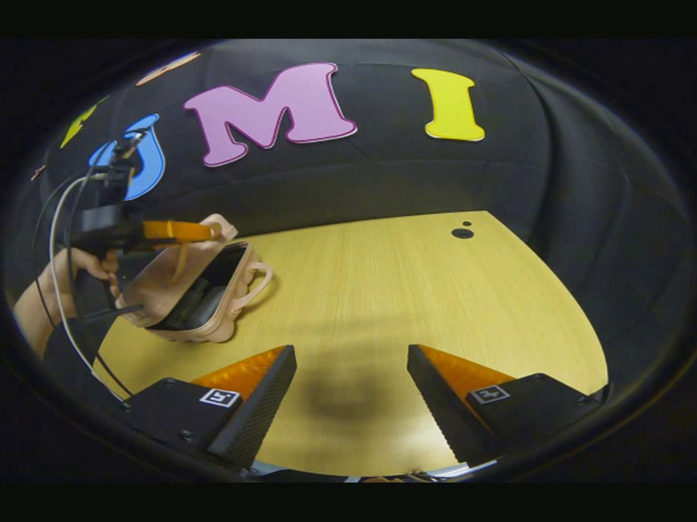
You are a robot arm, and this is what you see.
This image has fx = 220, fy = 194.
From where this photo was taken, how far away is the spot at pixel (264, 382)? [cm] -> 8.7cm
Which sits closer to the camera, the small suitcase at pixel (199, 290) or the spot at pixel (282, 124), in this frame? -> the spot at pixel (282, 124)
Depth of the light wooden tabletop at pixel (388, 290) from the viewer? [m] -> 0.377m
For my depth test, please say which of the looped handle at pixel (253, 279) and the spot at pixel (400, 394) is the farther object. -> the looped handle at pixel (253, 279)
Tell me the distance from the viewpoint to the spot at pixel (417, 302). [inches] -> 13.4in
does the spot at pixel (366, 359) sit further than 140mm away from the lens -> yes
